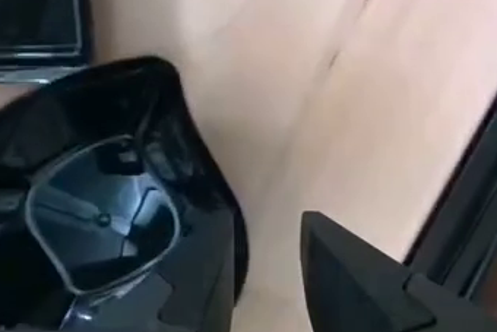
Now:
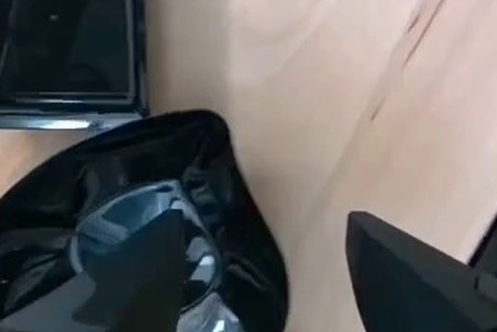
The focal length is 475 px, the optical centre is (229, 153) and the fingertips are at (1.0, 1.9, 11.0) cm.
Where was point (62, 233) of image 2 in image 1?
[0, 193]
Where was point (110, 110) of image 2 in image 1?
[55, 62]
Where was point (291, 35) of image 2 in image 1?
out of view
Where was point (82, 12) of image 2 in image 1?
out of view
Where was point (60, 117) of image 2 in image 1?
[1, 71]
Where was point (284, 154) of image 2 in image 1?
[239, 106]
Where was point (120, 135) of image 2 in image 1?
[67, 87]
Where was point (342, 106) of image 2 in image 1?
[297, 57]
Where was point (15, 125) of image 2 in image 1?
out of view
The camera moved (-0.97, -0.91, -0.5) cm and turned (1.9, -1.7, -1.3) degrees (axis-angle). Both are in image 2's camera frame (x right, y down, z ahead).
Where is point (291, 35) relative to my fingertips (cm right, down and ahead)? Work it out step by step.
In image 1: out of view, so can't triangulate
Estimated depth ≈ 14.1 cm
Right of the camera = (x - centre x) * depth / focal length = (291 - 229) * 14.1 / 475 = 1.8 cm
Down from the camera = (y - centre y) * depth / focal length = (35 - 153) * 14.1 / 475 = -3.5 cm
Offset = (right, down, depth) - fingertips = (1.8, -3.5, 14.1) - (1.0, 1.9, 11.0) = (0.8, -5.4, 3.1) cm
Would the fingertips close on that exact spot? no
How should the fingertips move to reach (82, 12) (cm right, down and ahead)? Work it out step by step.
In image 1: out of view, so can't triangulate
Estimated depth ≈ 14.1 cm
Right of the camera = (x - centre x) * depth / focal length = (82 - 229) * 14.1 / 475 = -4.4 cm
Down from the camera = (y - centre y) * depth / focal length = (12 - 153) * 14.1 / 475 = -4.2 cm
Offset = (right, down, depth) - fingertips = (-4.4, -4.2, 14.1) - (1.0, 1.9, 11.0) = (-5.4, -6.1, 3.1) cm
Would the fingertips close on that exact spot? no
